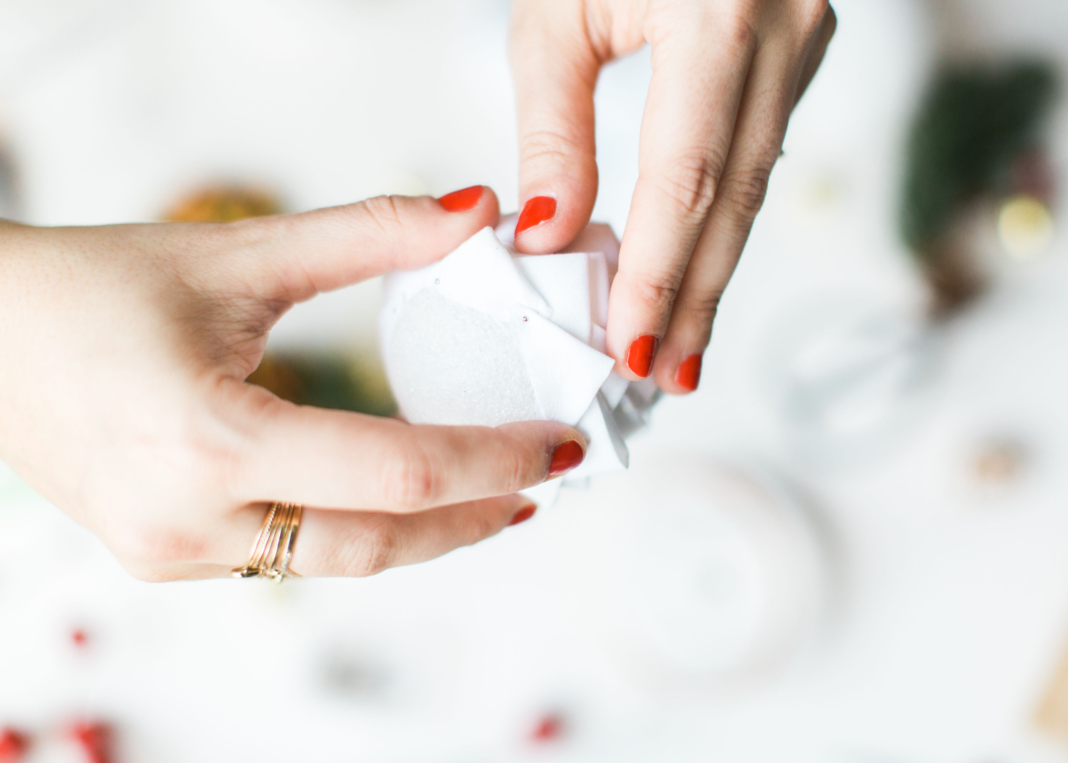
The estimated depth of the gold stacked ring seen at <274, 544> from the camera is 0.185 metres.
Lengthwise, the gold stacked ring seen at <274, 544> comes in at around 0.019 metres.
